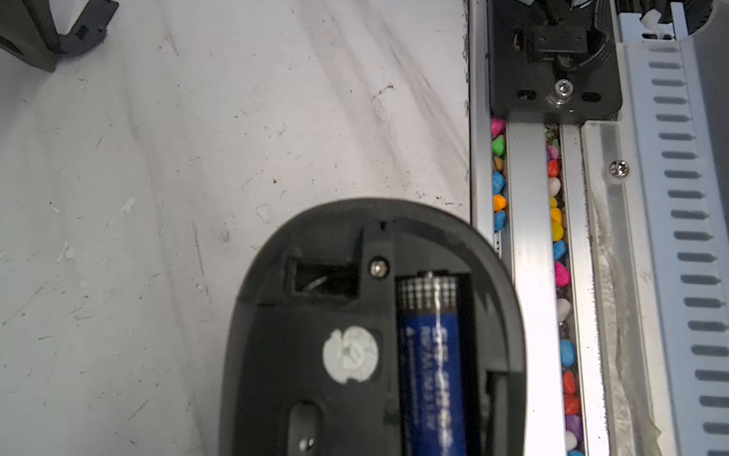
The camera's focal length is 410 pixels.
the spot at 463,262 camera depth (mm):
82
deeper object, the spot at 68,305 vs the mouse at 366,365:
spot at 68,305
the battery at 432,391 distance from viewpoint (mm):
76
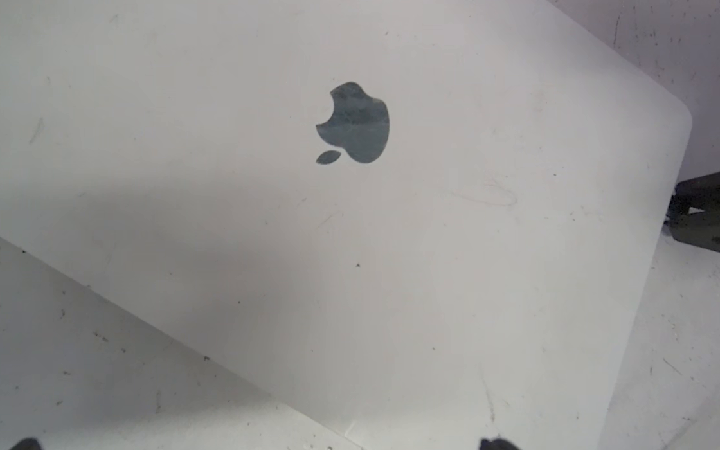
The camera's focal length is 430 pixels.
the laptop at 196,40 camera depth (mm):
168
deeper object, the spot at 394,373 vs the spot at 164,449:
spot at 394,373
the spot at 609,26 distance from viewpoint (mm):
264
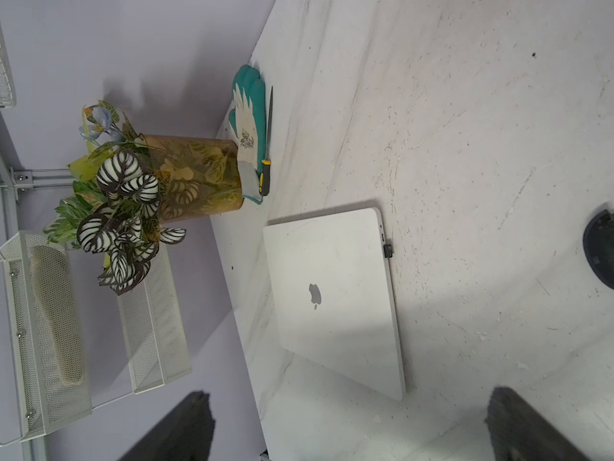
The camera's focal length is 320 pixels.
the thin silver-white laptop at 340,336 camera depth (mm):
450
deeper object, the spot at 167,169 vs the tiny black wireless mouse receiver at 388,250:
spot at 167,169
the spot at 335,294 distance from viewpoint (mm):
447
